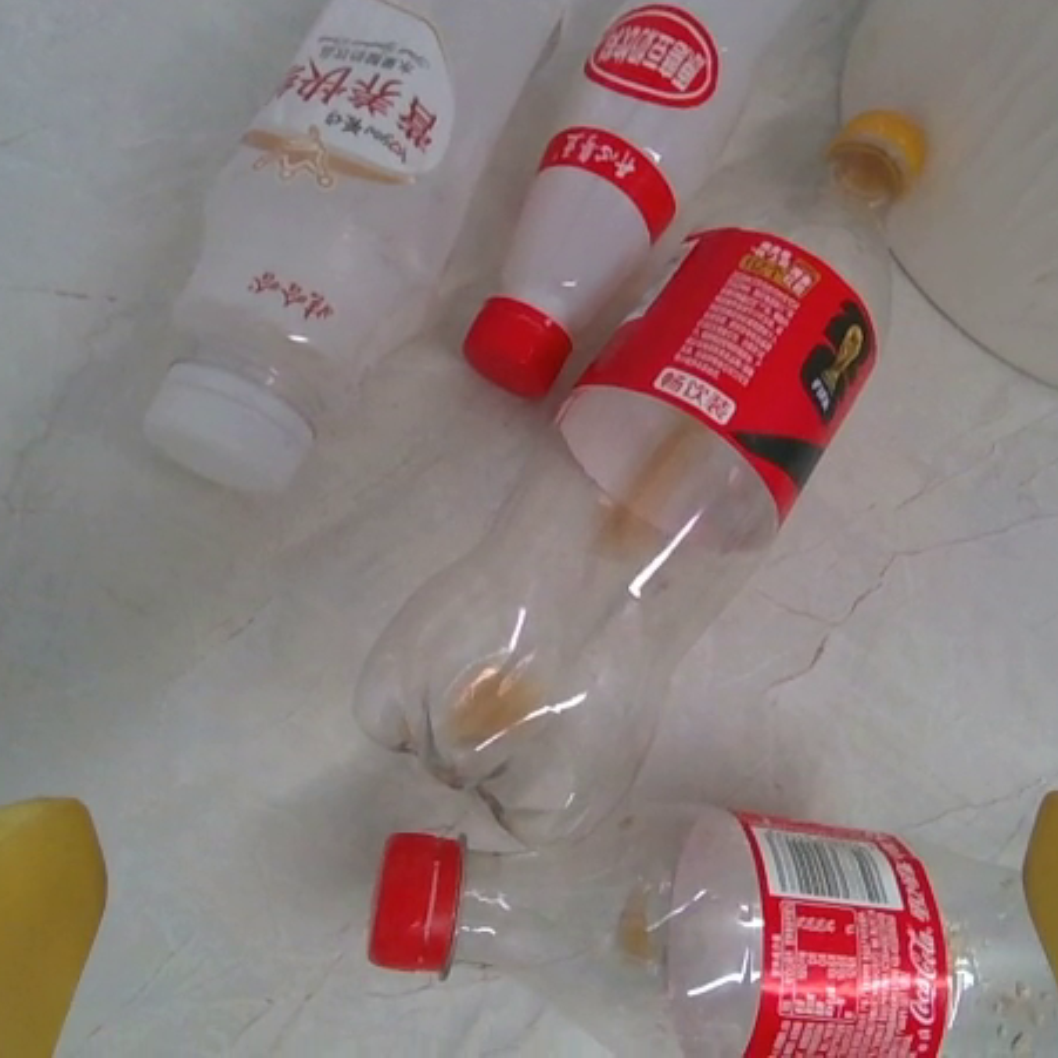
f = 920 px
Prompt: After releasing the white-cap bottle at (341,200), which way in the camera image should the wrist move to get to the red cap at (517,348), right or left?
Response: right

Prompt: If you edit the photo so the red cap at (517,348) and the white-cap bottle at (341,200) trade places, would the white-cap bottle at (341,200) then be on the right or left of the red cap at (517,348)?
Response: right

